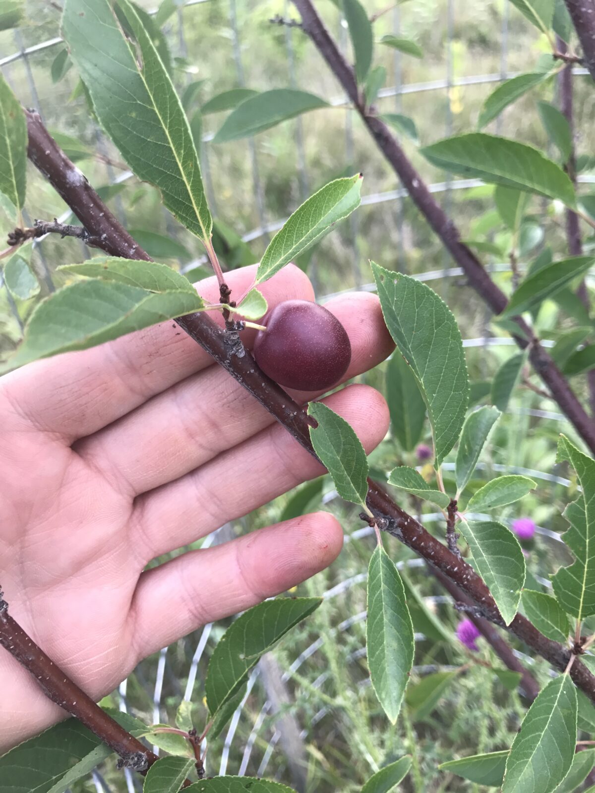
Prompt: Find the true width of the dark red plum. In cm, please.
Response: That'd be about 2.4 cm.

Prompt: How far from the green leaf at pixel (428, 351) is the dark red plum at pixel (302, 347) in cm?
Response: Straight line: 3.1 cm.

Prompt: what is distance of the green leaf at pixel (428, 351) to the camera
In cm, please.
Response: Its depth is about 20.2 cm.

